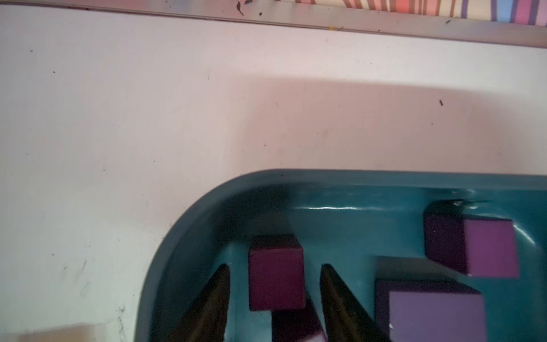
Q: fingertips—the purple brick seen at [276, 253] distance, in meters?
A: 0.011 m
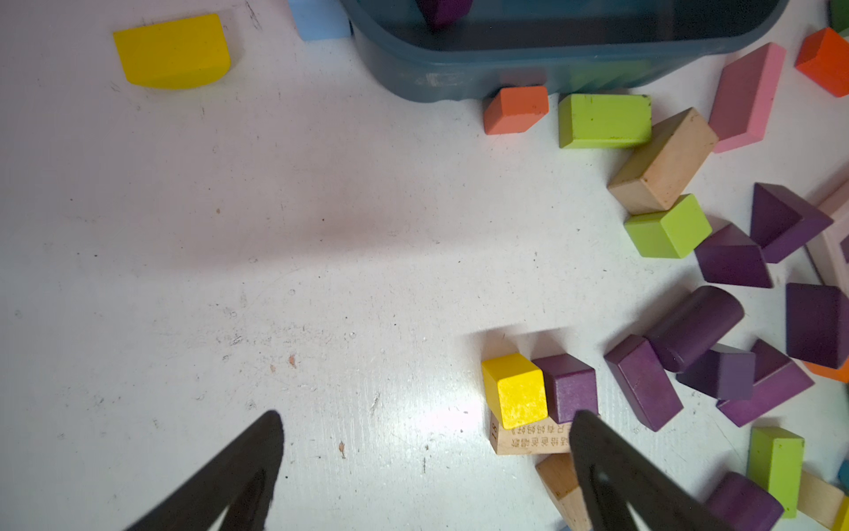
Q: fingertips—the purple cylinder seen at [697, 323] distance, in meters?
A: 0.211 m
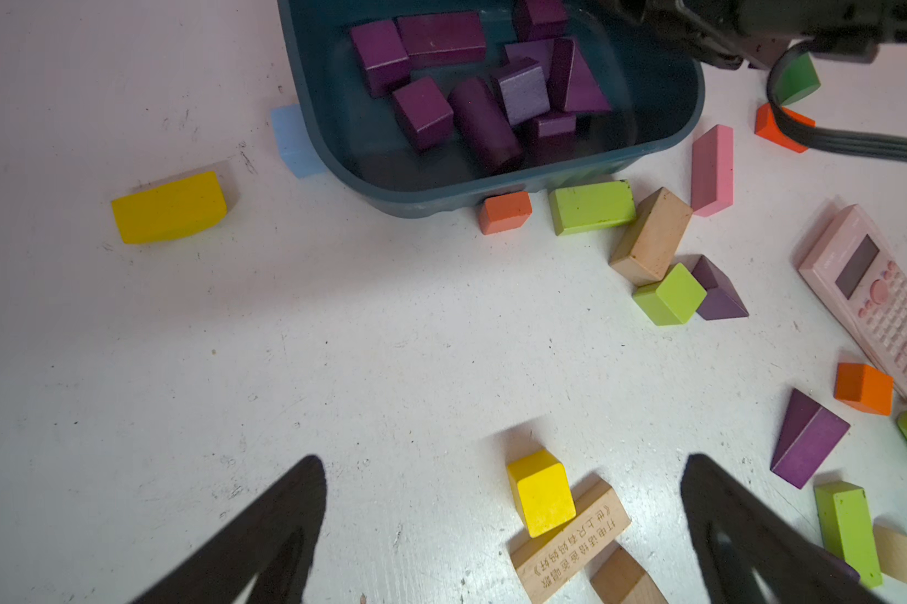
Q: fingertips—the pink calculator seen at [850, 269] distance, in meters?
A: 0.353 m
